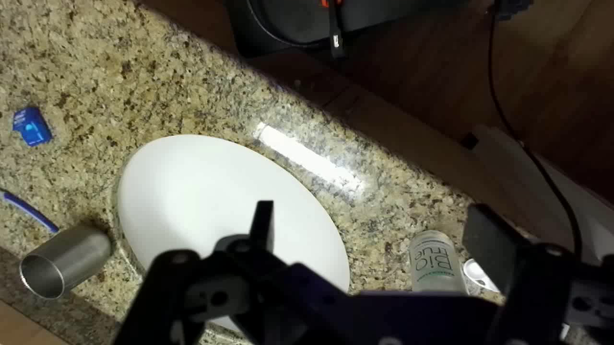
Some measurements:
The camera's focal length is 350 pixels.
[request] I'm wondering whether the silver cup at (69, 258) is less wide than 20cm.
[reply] yes
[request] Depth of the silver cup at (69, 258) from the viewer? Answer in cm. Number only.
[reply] 52.8
